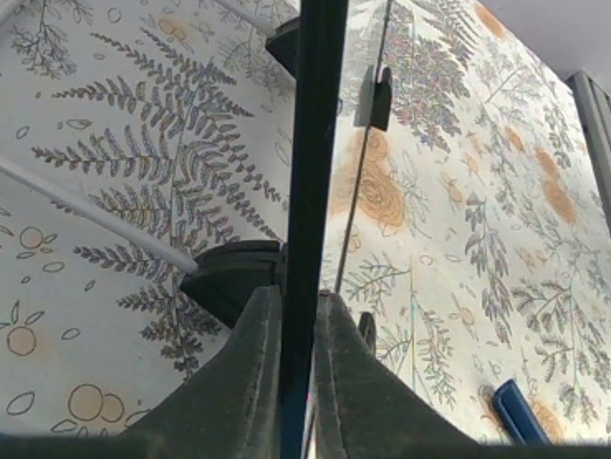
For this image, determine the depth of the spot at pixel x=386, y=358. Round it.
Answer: 30 cm
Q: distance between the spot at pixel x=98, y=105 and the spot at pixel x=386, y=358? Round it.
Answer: 16 cm
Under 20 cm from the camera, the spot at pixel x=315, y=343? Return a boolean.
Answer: true
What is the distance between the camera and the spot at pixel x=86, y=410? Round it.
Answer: 20 cm
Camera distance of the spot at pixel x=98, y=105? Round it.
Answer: 27 cm
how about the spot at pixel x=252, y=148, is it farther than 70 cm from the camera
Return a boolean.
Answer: false
